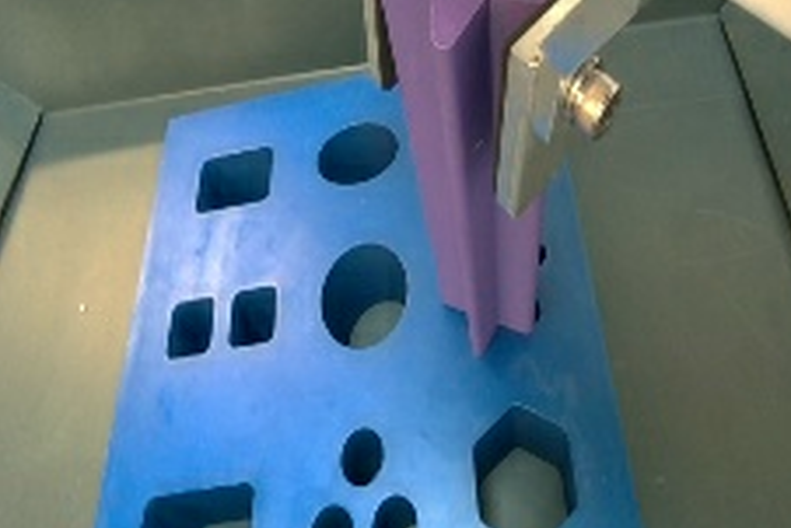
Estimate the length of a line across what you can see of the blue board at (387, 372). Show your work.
Real span ≈ 22.6 cm
Endpoints: (127, 372), (607, 372)
Span in pixels = 607 − 127 = 480 px
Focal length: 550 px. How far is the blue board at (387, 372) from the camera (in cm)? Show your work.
Depth = focal length × real span / span in pixels = 550 × 22.6 / 480 = 25.9 cm
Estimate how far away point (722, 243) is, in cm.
30.6
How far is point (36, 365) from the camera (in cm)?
33.2
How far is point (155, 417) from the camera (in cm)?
25.4
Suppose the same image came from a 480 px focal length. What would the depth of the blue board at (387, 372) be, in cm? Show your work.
Depth = focal length × real span / span in pixels = 480 × 22.6 / 480 = 22.6 cm
